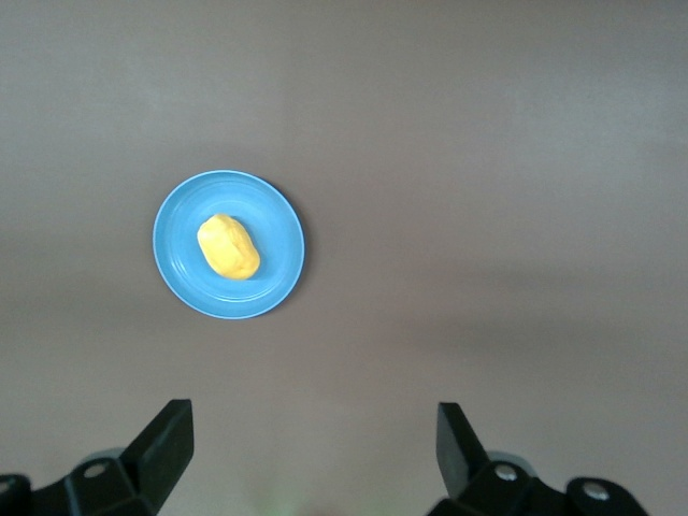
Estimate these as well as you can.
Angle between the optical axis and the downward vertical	11 deg
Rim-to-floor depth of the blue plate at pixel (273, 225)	0.017 m
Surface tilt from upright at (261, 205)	82 deg
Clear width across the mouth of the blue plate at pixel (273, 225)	0.187 m
